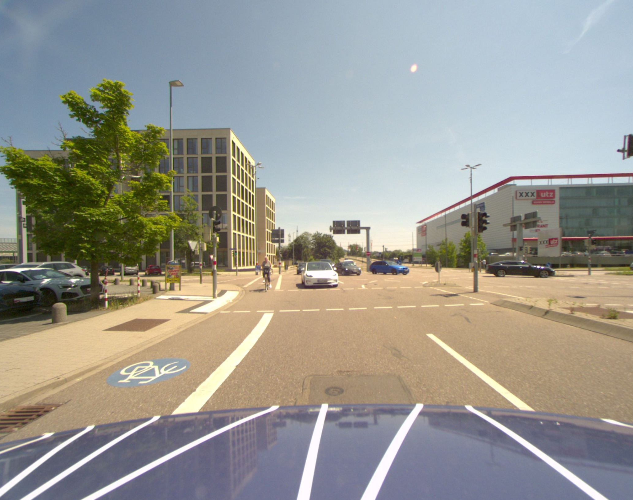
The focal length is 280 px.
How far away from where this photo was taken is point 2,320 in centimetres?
850

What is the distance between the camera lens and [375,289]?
553 inches

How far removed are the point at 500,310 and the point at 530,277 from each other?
1849 cm

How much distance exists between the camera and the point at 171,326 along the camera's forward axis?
23.7 ft

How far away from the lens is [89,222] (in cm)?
772

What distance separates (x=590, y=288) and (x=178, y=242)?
4287 cm

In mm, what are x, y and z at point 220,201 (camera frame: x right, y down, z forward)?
(-17767, -8885, 53401)

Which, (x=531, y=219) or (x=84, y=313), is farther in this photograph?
(x=531, y=219)

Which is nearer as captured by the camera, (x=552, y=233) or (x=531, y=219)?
(x=531, y=219)

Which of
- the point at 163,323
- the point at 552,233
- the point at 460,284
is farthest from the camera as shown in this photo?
the point at 552,233

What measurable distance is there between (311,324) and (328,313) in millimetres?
1476

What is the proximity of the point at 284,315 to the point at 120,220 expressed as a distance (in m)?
6.47

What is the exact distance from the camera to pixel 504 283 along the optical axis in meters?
16.9

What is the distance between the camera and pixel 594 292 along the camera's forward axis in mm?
12065

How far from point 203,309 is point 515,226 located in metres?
37.0

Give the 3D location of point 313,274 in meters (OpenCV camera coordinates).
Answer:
(-0.13, 1.36, 15.18)

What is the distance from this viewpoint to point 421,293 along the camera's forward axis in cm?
1190

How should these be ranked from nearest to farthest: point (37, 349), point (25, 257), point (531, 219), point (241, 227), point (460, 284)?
point (37, 349), point (460, 284), point (25, 257), point (531, 219), point (241, 227)

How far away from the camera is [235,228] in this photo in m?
55.8

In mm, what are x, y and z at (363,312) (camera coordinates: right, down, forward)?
(1402, 1883, 8205)

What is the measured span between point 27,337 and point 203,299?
19.2 ft

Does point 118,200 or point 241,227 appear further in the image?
point 241,227

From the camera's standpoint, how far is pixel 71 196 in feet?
25.8
